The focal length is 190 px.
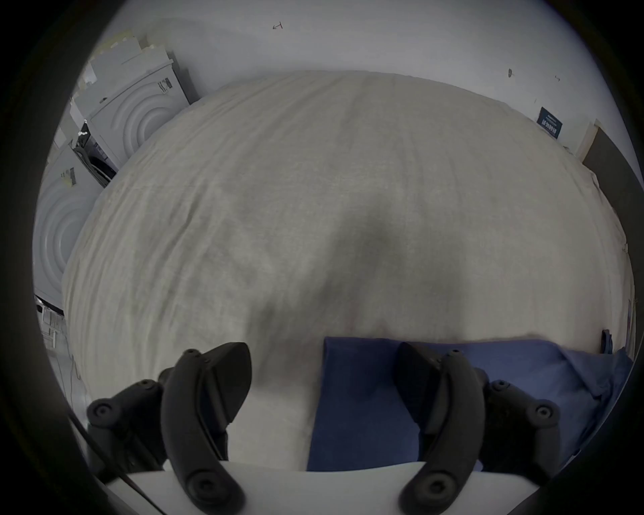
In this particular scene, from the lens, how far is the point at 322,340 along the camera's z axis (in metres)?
0.104

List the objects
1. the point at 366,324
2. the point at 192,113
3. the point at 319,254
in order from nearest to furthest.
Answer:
the point at 366,324 → the point at 319,254 → the point at 192,113

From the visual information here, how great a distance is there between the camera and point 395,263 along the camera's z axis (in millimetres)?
120

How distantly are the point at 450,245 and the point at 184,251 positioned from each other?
0.224 metres

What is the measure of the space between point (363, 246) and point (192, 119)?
0.622m

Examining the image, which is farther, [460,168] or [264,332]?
[460,168]

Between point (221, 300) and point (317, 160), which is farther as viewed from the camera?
point (317, 160)

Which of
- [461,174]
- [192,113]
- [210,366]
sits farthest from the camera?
[192,113]

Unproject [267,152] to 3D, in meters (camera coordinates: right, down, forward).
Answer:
(-0.064, -0.122, 0.192)

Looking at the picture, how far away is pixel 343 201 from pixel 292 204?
0.042 m

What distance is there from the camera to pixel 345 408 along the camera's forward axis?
3.34 inches

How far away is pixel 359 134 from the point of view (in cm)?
19.0

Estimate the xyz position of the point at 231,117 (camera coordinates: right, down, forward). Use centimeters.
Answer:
(-18.3, -28.3, 28.6)

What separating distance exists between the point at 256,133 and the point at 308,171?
0.452ft

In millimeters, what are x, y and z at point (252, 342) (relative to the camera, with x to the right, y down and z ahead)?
(-45, 54, 108)

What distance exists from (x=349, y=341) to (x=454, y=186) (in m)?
0.165

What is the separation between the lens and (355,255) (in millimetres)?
125

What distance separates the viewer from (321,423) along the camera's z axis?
82 mm

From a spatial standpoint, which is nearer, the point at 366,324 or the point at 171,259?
the point at 366,324

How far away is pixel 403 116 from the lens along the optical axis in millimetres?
211

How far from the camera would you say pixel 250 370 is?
0.317 ft

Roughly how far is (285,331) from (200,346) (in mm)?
67

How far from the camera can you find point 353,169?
161 millimetres
